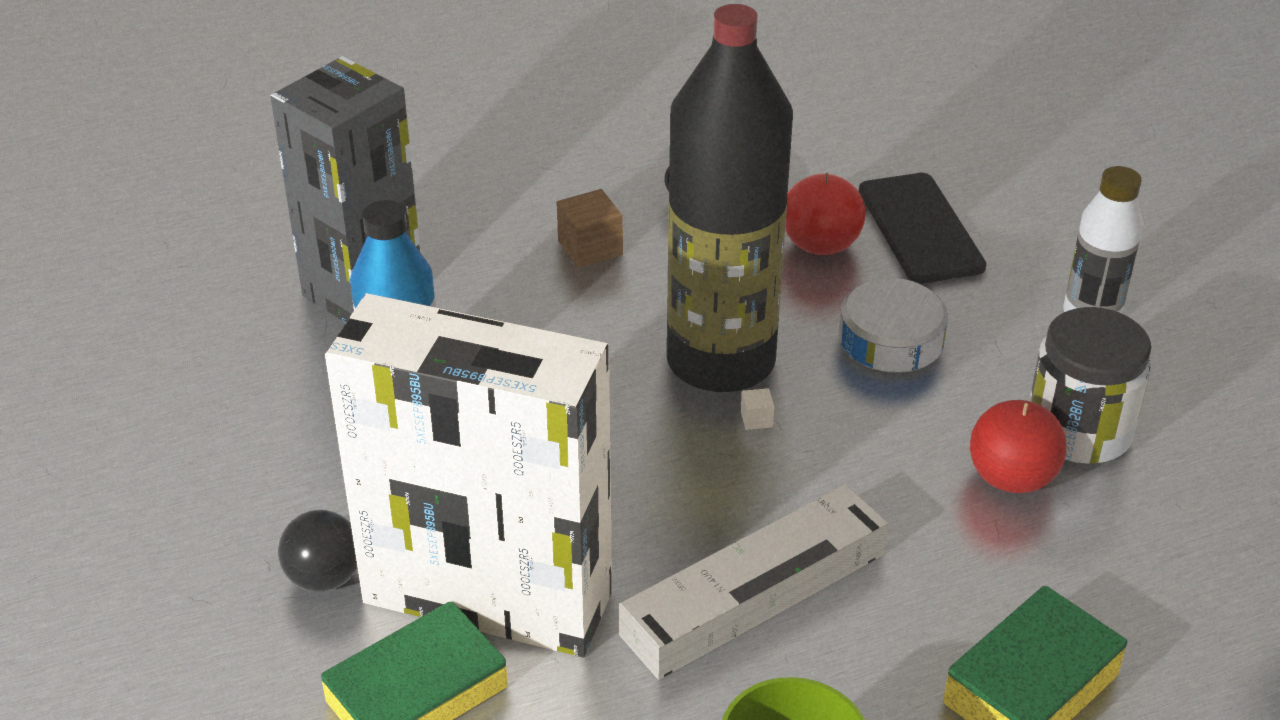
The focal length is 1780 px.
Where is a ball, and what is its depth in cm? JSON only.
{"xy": [318, 551], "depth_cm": 120.4}
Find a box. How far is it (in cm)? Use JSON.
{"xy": [340, 170], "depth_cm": 134.6}
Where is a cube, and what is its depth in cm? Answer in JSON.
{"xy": [590, 228], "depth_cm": 149.2}
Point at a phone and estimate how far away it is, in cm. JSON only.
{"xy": [922, 228], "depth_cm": 154.2}
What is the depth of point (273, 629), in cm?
121.6
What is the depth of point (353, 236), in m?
1.392
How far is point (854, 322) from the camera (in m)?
1.406
